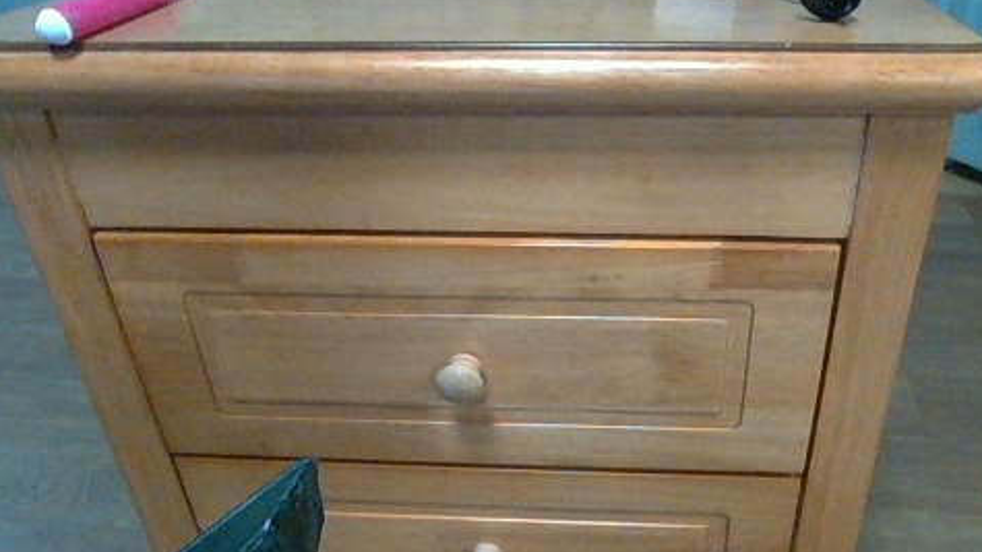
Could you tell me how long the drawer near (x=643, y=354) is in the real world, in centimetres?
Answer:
36.5 centimetres
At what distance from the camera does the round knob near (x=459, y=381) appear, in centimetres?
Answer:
41.5 centimetres
